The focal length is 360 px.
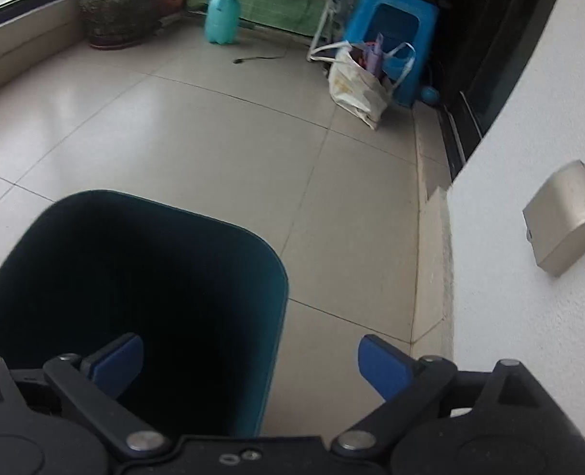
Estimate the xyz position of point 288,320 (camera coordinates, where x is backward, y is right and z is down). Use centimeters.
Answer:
(-56.2, -0.6, 13.3)

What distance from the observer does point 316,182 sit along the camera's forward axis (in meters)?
0.809

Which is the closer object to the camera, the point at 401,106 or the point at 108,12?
the point at 108,12

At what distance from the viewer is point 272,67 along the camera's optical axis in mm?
1185

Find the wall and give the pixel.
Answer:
[569,217]

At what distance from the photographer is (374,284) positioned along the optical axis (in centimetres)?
66.0

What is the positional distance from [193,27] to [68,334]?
4.857 ft

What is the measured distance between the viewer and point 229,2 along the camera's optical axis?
110.3 centimetres

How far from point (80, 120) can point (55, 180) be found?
23.4 centimetres

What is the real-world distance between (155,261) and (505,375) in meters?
0.316

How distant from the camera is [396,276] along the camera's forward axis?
69.0 centimetres

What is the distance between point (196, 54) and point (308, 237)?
2.881ft

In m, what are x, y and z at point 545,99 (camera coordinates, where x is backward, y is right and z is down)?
(-0.415, 0.393, -0.214)

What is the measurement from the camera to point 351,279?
0.653 metres

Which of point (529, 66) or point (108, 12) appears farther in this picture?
point (108, 12)

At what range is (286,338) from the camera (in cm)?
54.1

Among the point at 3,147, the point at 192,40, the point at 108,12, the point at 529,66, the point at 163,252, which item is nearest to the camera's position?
the point at 163,252

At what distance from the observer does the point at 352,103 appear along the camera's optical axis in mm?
1054
